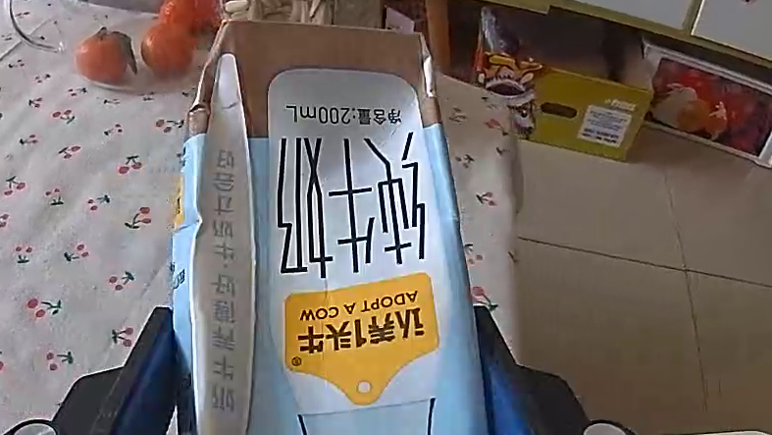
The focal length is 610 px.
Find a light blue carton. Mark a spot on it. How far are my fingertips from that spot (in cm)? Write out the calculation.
Where the fingertips would meet: at (329, 340), depth ~ 12.9 cm
Light blue carton: at (332, 415), depth ~ 9.2 cm
Ahead = object depth - fingertip depth = 9.2 - 12.9 = -3.7 cm
Right of the fingertips ~ 0.0 cm
Down from the fingertips ~ 0.3 cm
Straight-line distance = sqrt(ahead**2 + right**2 + down**2) = sqrt((-3.7)**2 + 0.0**2 + 0.3**2) = 3.7 cm
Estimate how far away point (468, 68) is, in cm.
97.6
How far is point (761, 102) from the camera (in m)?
0.84
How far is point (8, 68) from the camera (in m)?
0.42
